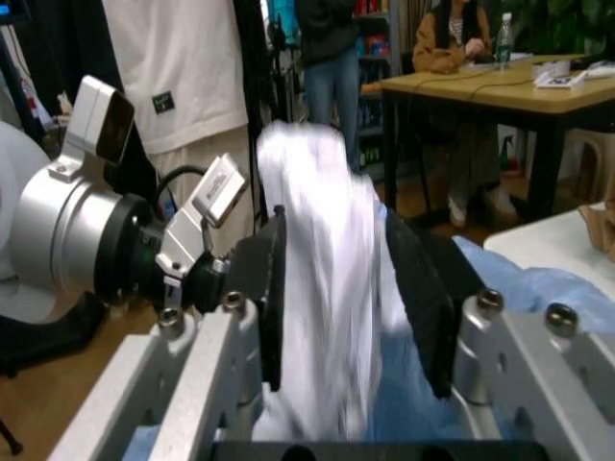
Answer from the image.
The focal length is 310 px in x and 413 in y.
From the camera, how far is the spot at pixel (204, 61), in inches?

Approx. 26.7 inches

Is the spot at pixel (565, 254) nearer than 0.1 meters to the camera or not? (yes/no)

No

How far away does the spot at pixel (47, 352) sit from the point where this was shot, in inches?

Approx. 60.7 inches

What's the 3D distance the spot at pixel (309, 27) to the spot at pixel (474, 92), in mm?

Approx. 1295 millimeters

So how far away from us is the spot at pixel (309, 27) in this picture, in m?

Approx. 2.077 meters

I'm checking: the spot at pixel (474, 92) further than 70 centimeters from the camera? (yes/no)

Yes

